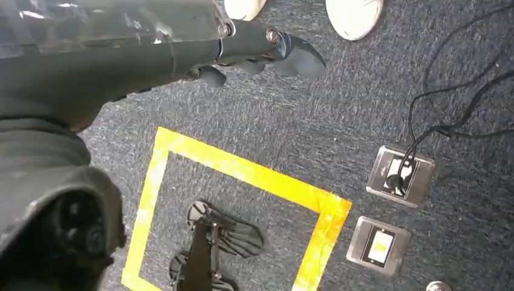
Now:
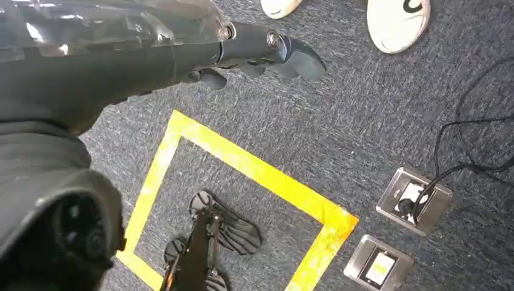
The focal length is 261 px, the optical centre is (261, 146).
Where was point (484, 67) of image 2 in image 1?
[441, 39]
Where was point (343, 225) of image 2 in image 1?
[338, 211]
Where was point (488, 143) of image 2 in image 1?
[457, 108]
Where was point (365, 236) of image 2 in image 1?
[361, 218]
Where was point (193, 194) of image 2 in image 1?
[189, 206]
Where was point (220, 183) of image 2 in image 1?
[214, 191]
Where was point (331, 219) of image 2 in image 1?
[326, 207]
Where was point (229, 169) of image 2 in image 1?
[220, 175]
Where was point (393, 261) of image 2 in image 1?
[391, 237]
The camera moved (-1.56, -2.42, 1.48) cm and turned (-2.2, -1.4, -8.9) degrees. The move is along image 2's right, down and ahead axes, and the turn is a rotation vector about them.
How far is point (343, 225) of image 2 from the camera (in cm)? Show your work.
In image 1: (338, 211)
Lens distortion: small
Without the rotation = (338, 211) rotated by (2.2, 1.4, 8.9) degrees = (334, 212)
Parallax in y = 212 - 225 = -13 px
Pixels from centre = 212 - 146 = 66 px
Depth = (focal length * move down - pixels from centre * move ahead) / parallax = (261 * (-2.42) - 66 * 1.48) / (-13) = (-631.62 - 97.68) / (-13) = -729.3 / (-13) = 56.1 cm
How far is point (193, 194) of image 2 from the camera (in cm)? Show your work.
In image 1: (189, 206)
Lens distortion: small
Without the rotation = (189, 206) rotated by (2.2, 1.4, 8.9) degrees = (189, 184)
Parallax in y = 184 - 194 = -10 px
Pixels from centre = 184 - 146 = 38 px
Depth = (focal length * move down - pixels from centre * move ahead) / parallax = (261 * (-2.42) - 38 * 1.48) / (-10) = (-631.62 - 56.24) / (-10) = -687.86 / (-10) = 68.8 cm
